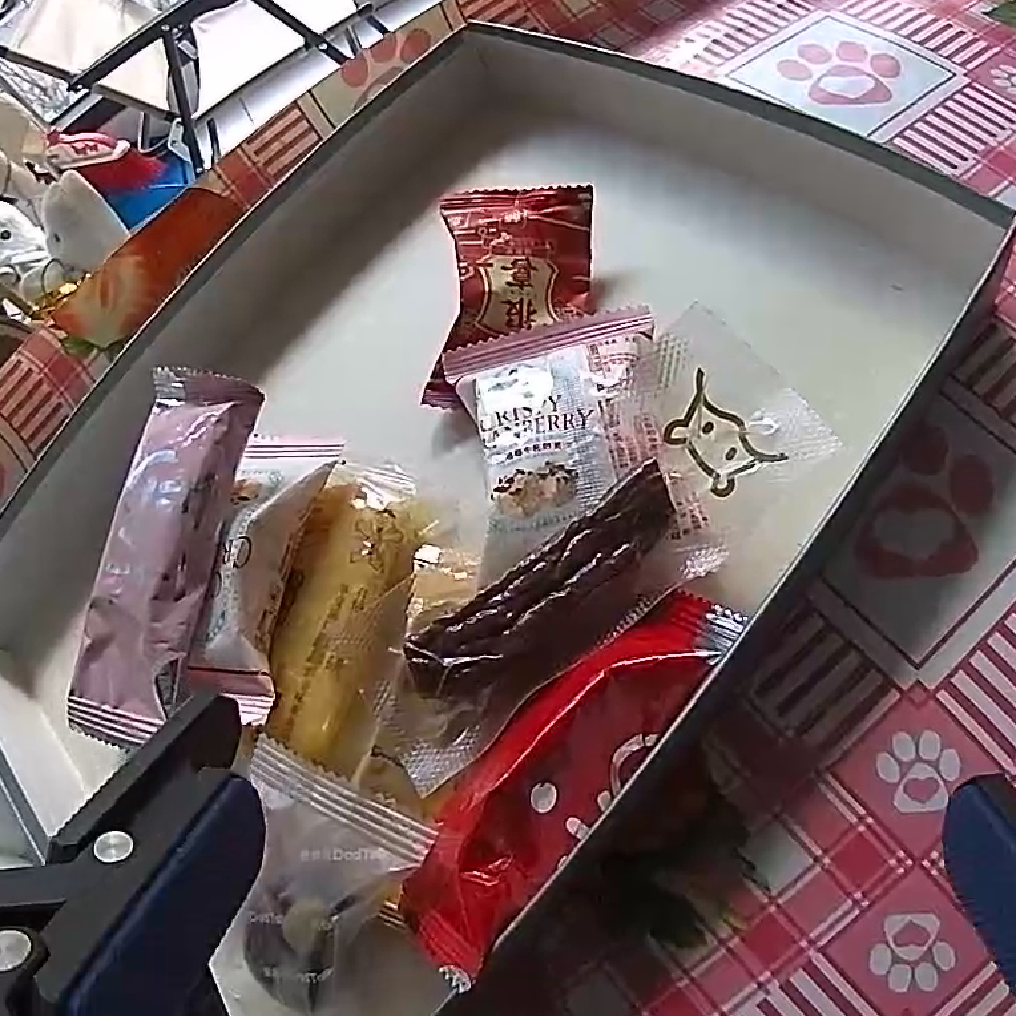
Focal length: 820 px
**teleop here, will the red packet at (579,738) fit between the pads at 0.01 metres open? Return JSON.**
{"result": false}

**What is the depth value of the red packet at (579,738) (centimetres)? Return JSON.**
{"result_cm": 15.5}

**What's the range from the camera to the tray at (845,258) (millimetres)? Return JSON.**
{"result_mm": 216}

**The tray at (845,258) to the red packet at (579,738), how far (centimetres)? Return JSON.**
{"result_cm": 15.2}

